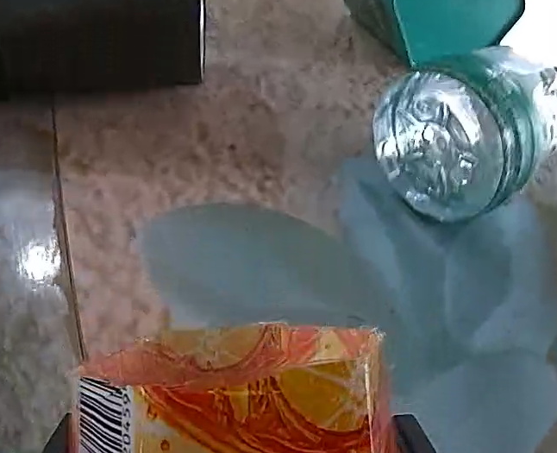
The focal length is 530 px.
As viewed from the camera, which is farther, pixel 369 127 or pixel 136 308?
pixel 369 127

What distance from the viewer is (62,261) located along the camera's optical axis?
0.574ft

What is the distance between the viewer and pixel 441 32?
0.294 metres

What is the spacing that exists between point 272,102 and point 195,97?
0.125ft

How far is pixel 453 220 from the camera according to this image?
0.655ft

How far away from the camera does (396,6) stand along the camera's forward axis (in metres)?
0.272

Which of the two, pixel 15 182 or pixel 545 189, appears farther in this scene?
pixel 545 189

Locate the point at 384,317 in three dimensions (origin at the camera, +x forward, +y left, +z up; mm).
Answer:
(175, -36, -30)

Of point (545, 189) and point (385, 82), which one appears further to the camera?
point (385, 82)

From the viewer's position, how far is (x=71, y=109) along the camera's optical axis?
24.1cm

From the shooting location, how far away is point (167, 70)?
23.0 cm

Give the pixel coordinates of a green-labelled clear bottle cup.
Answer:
[466, 138]

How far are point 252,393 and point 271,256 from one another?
4.91 inches

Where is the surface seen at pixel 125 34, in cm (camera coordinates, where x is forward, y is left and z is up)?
(21.1, 6.4, 8.4)

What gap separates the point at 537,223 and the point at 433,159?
0.232 ft

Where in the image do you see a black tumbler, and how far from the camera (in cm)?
(52, 17), 20.1 cm

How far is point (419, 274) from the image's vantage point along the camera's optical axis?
0.627 feet

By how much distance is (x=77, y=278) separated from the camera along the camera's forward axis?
6.71 inches
